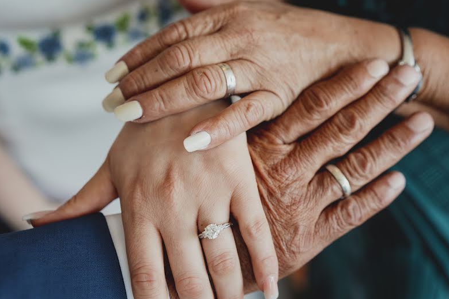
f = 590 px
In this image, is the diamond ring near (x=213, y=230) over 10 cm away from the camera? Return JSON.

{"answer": true}

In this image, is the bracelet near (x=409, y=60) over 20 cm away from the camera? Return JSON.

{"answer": true}

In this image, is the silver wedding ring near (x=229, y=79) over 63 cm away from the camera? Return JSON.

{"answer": false}

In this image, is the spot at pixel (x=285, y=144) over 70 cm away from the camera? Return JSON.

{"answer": false}

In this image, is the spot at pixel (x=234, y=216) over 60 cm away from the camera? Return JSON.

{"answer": false}

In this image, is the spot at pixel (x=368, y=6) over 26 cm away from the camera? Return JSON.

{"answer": true}

